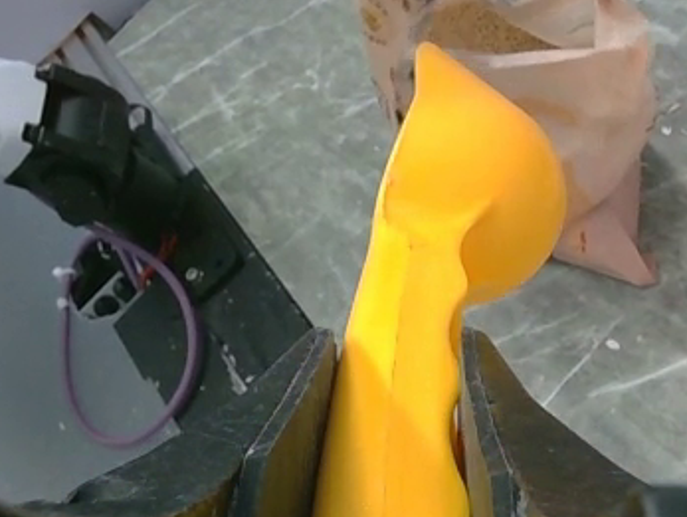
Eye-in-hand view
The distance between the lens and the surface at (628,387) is 42.3 cm.
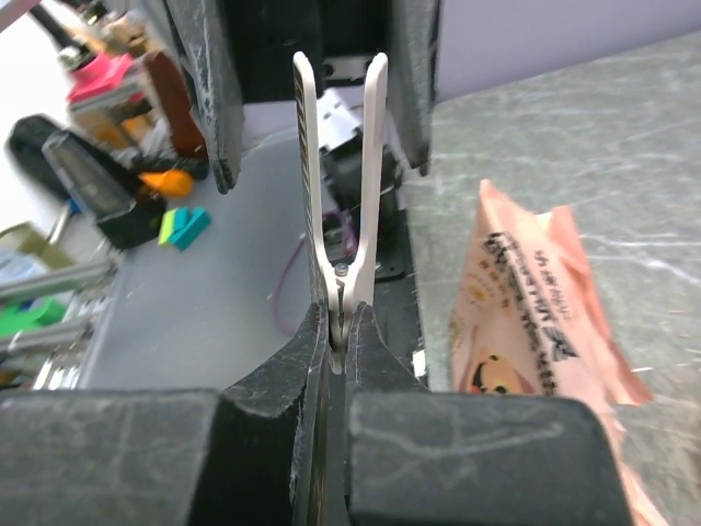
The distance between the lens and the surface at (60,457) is 3.1 cm.
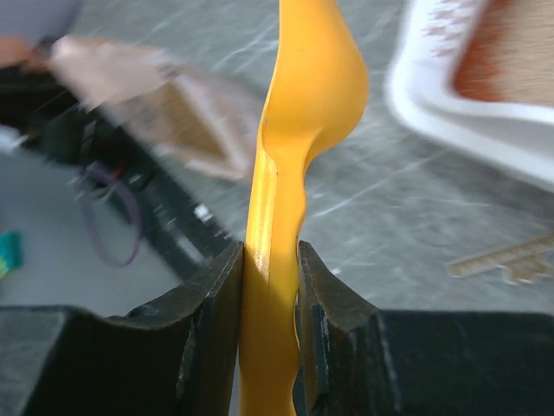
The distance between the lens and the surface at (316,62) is 13.4 cm.
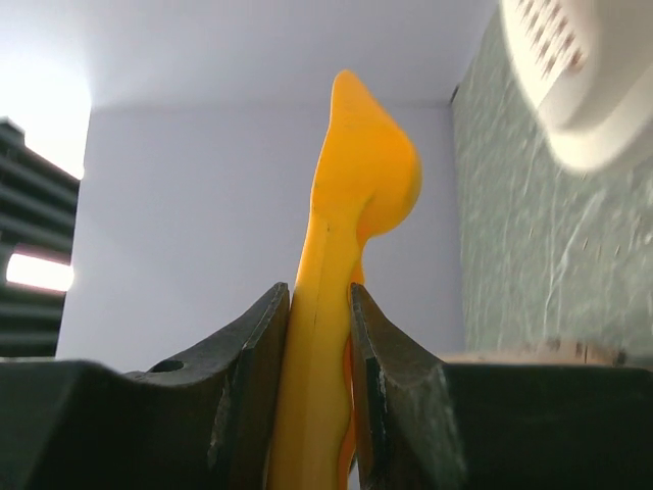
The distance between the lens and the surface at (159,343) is 83.6 cm.
